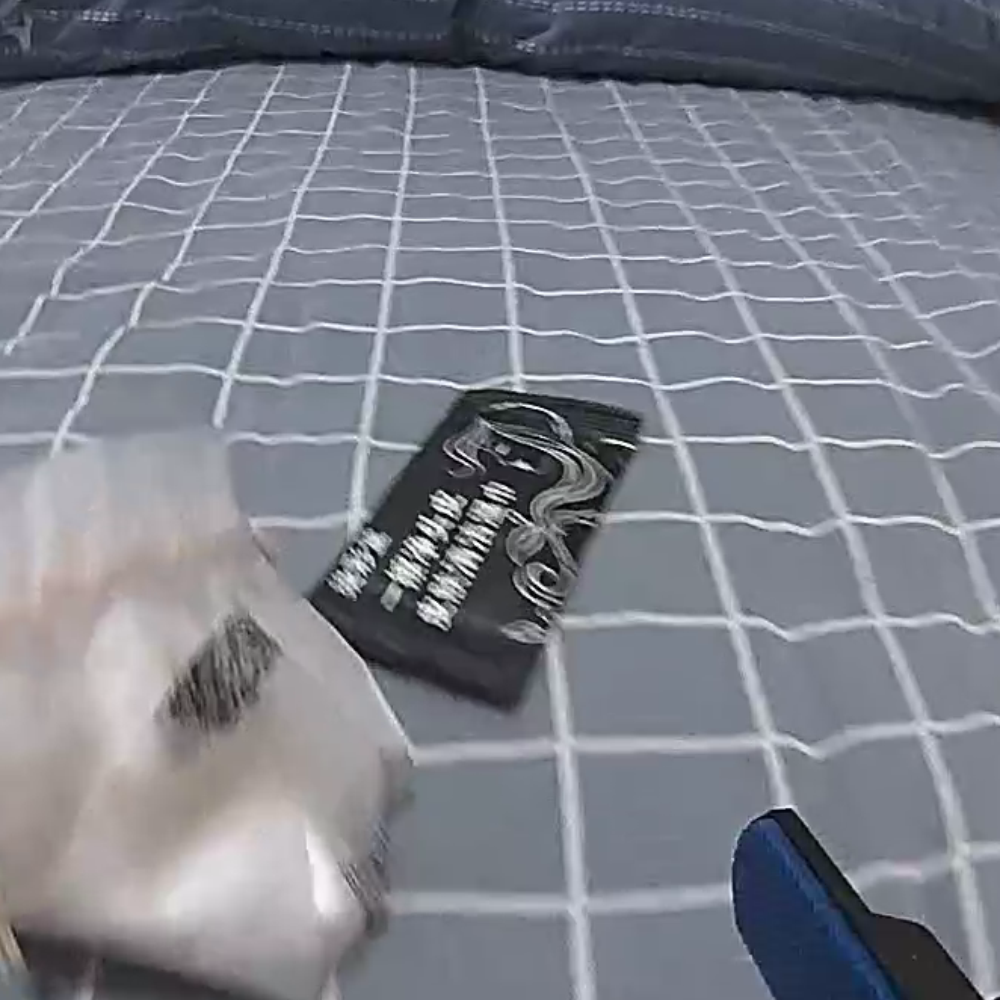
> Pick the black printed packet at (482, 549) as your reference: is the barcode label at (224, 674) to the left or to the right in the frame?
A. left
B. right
A.
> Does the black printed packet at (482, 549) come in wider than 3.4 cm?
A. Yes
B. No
A.
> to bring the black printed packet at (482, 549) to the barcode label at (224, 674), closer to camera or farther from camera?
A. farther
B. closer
B.
